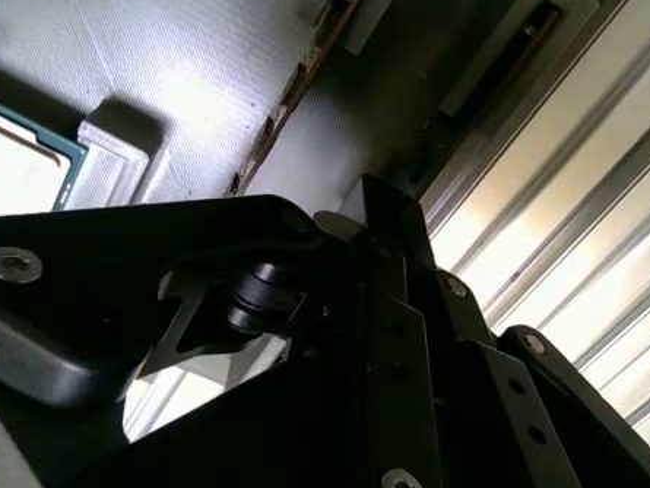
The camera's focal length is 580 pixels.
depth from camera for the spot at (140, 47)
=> Approximately 139 millimeters.
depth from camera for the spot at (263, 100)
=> Approximately 145 millimeters.
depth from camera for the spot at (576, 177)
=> Approximately 161 millimeters.
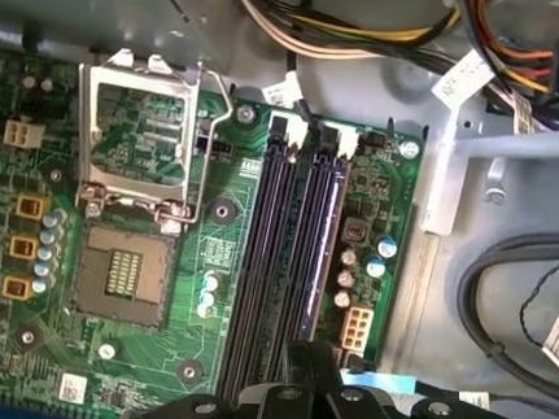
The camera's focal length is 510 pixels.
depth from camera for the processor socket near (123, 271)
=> Approximately 227 millimeters.
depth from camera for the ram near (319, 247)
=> Approximately 213 millimeters.
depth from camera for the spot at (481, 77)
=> Approximately 192 millimeters.
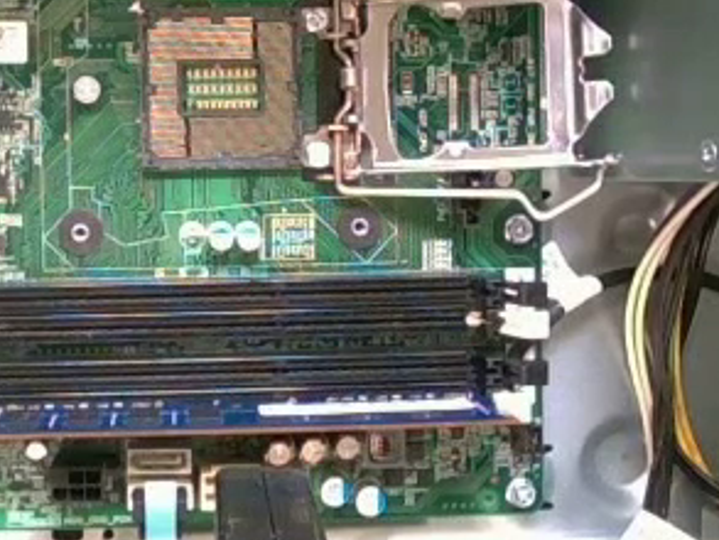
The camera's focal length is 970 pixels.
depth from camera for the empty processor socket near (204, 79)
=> Approximately 253 millimeters.
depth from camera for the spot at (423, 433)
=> Approximately 275 millimeters.
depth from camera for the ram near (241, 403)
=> Approximately 248 millimeters.
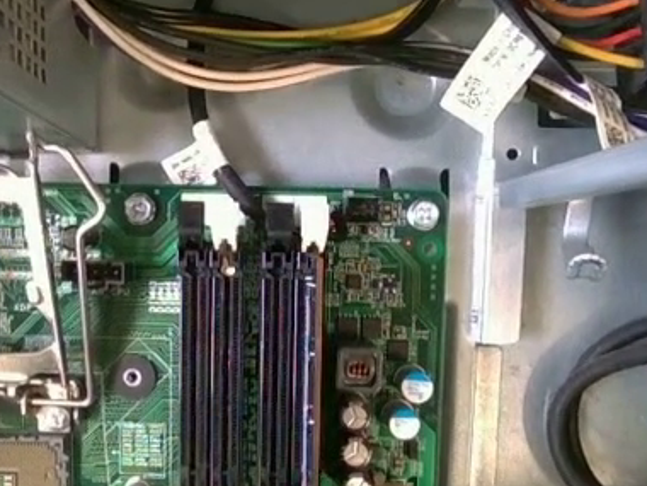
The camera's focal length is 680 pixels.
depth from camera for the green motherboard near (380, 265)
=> Approximately 176 millimeters.
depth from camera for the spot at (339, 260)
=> Approximately 175 millimeters.
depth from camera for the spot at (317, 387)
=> Approximately 166 millimeters.
